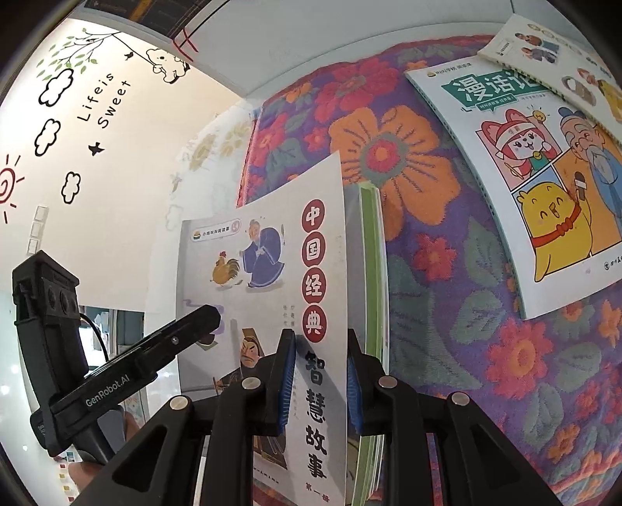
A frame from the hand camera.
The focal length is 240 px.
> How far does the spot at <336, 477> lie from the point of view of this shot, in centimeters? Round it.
10 cm
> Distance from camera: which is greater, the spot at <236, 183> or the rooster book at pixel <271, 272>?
the spot at <236, 183>
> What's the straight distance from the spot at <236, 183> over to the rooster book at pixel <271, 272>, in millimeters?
196 mm
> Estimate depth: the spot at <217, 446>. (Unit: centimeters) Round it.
5 cm
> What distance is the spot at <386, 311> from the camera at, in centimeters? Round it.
14 cm
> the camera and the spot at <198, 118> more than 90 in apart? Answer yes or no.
no
